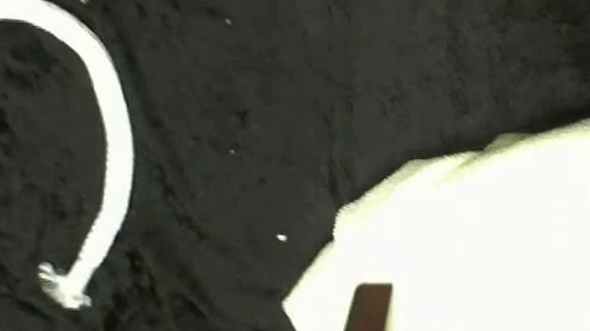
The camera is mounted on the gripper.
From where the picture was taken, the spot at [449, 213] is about 17.1 inches away.
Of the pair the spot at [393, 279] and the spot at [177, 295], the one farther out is the spot at [177, 295].
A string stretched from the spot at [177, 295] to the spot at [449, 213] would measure 7.8 inches.
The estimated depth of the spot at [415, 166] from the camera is 17.9 inches.
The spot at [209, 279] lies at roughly 21.2 inches from the camera.
